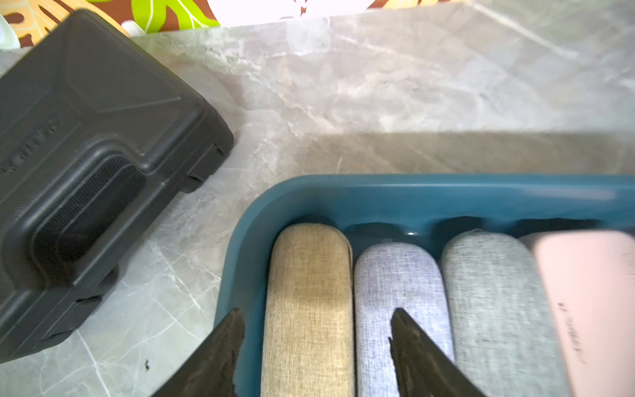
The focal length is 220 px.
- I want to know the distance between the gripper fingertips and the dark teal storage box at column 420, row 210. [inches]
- 4.2 inches, roughly.
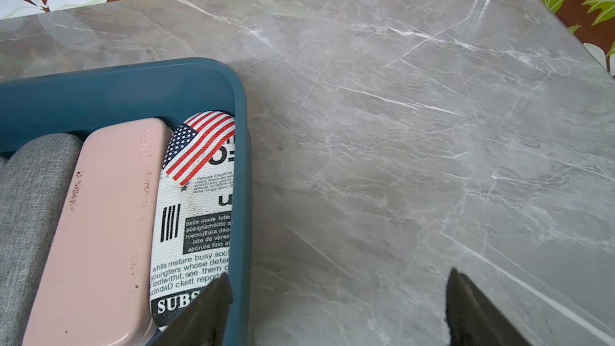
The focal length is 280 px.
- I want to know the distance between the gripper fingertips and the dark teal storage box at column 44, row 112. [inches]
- 11.8 inches, roughly.
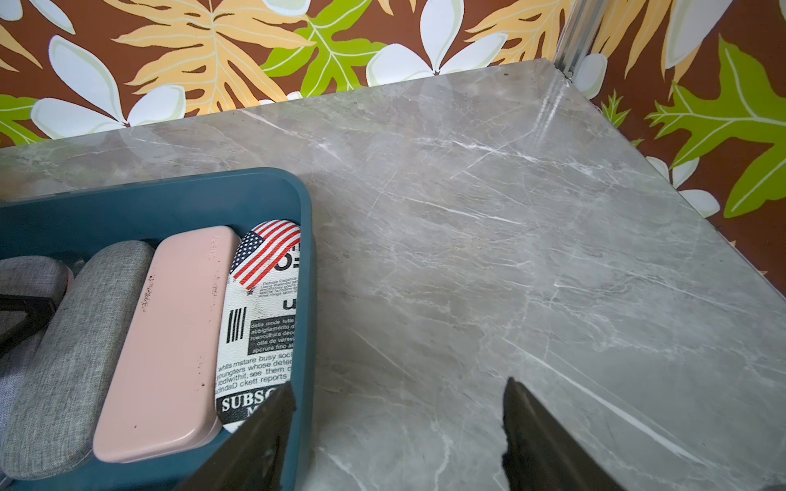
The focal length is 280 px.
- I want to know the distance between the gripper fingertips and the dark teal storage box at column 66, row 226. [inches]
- 13.3 inches, roughly.
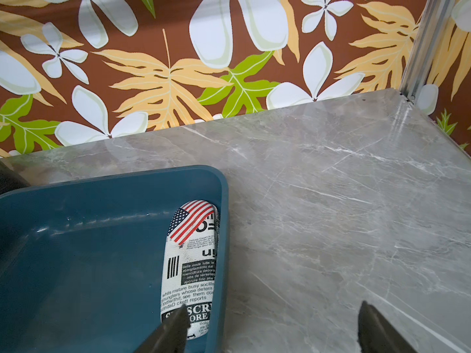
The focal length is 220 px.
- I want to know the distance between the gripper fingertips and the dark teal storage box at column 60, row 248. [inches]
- 14.8 inches, roughly.
